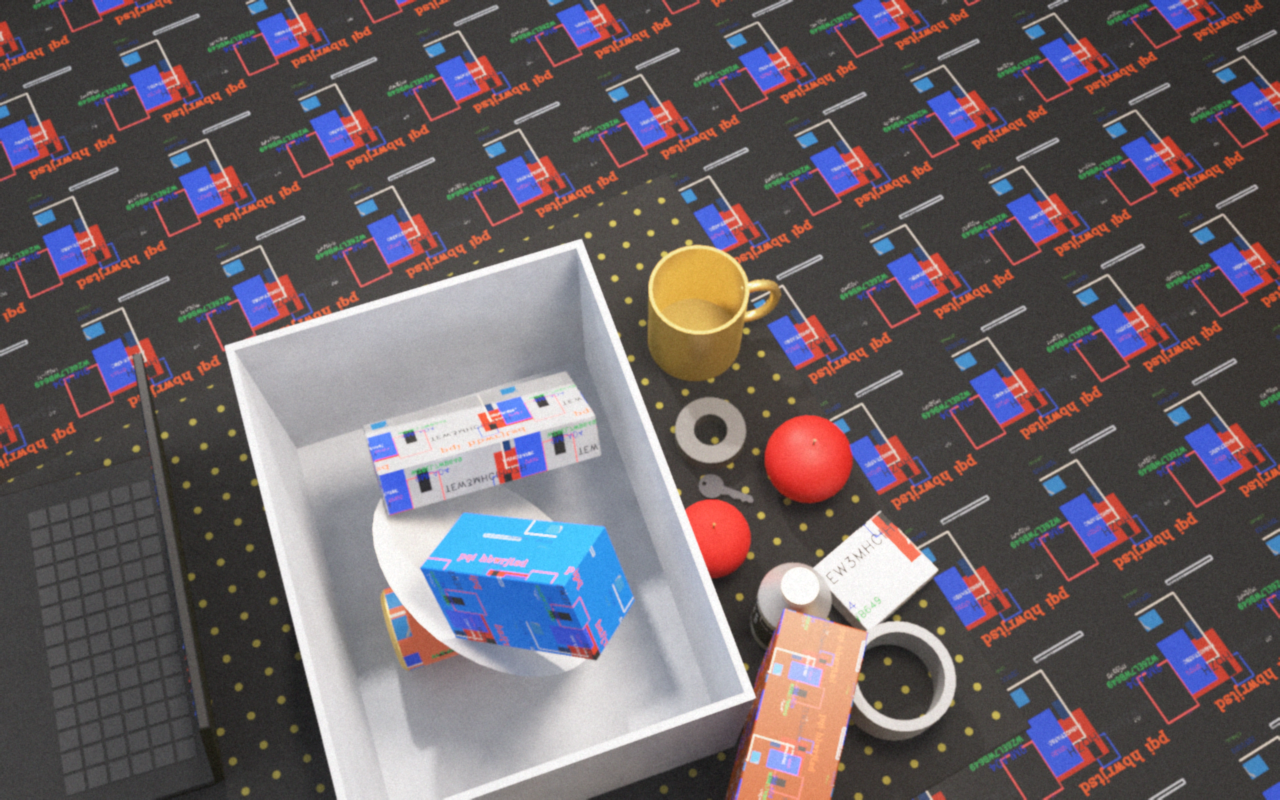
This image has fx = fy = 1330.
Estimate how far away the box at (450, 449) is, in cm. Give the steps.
Actual size ≈ 18.1 cm
Endpoints: (374, 470), (591, 411)
Apparent size = √((591 − 374)² + (470 − 411)²) = 225 px
Distance from the camera = focal length × actual size ÷ apparent size = 1330 × 18.1 ÷ 225 = 107.0 cm
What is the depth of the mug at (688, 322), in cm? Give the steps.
Actual size ≈ 12.4 cm
Endpoints: (657, 363), (735, 260)
Apparent size = √((735 − 657)² + (363 − 260)²) = 129 px
Distance from the camera = focal length × actual size ÷ apparent size = 1330 × 12.4 ÷ 129 = 127.8 cm
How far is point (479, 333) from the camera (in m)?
1.177
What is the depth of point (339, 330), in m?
1.089
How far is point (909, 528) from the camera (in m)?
2.186
